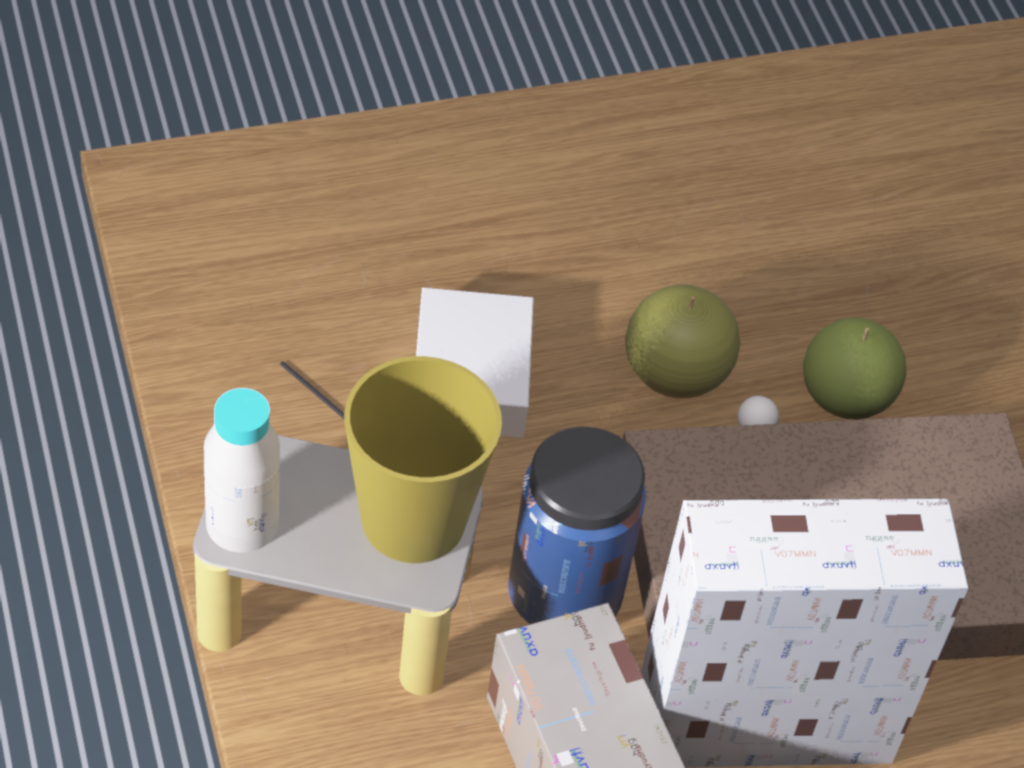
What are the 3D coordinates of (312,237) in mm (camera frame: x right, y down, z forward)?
(-138, -102, 1651)

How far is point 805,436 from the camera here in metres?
1.53

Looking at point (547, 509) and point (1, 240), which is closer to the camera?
point (547, 509)

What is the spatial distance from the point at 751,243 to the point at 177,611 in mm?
880

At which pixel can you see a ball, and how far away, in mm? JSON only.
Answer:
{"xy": [758, 411], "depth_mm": 1558}

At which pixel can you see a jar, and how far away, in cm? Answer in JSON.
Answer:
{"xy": [576, 524], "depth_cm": 137.2}

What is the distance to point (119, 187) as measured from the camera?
5.460ft

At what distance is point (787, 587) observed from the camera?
4.169 feet

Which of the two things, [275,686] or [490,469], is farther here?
[490,469]

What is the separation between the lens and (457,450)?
4.558 ft

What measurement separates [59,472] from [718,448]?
42.61 inches

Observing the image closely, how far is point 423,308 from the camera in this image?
62.03 inches

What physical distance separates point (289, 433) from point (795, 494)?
0.33 metres

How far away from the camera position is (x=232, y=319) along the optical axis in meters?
1.60

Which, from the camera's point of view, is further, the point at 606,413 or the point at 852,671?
the point at 606,413

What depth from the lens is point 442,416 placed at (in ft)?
4.53

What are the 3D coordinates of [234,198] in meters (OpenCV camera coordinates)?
(-0.194, -0.130, 1.667)

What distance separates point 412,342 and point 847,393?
0.29 meters

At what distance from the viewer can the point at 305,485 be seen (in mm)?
1413
